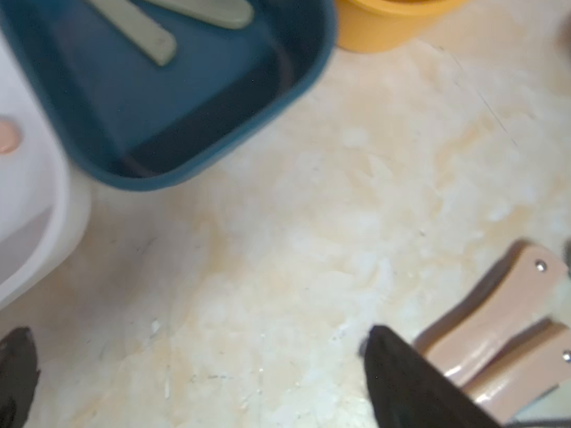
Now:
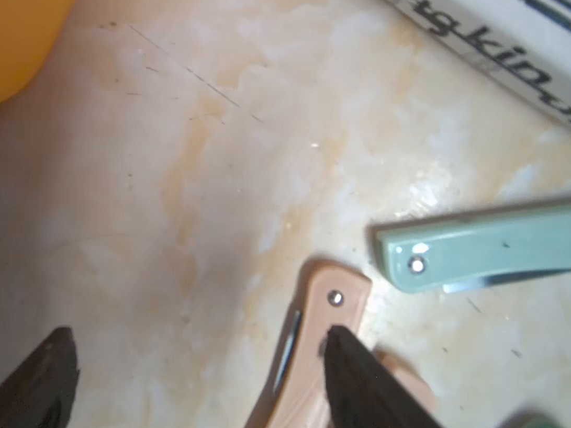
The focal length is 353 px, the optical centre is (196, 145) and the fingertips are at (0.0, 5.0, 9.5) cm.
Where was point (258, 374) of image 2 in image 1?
[459, 292]
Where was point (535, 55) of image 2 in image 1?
out of view
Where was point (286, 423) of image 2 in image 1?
[473, 329]
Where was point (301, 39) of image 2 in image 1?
[559, 115]
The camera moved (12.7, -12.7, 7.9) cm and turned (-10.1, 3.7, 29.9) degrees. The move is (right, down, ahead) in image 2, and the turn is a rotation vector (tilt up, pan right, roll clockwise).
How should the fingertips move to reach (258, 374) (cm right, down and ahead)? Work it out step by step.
Match in image 1: (459, 292)
Lens distortion: small
Corrected for the turn = (459, 292) rotated by (10.1, -3.7, -29.9) degrees = (441, 89)
Parallax in y = 89 - 374 = -285 px
Pixels from centre = 89 - 145 = -56 px
Depth = (focal length · move down - pixels from centre · move ahead) / parallax = (353 · (-12.7) - (-56) · 7.9) / (-285) = (-4483.1 - (-442.4)) / (-285) = -4040.7 / (-285) = 14.2 cm
Right of the camera ≈ 2.5 cm
Down from the camera ≈ 8.6 cm
Offset = (right, down, depth) - fingertips = (2.5, 8.6, 14.2) - (0.0, 5.0, 9.5) = (2.5, 3.6, 4.7) cm
Between the fingers? no
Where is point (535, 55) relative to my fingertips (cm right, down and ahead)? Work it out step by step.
Match in image 1: out of view, so can't triangulate
Estimated depth ≈ 10.9 cm
Right of the camera ≈ 10.5 cm
Down from the camera ≈ -2.6 cm
Offset = (right, down, depth) - fingertips = (10.5, -2.6, 10.9) - (0.0, 5.0, 9.5) = (10.5, -7.6, 1.4) cm
Between the fingers? no
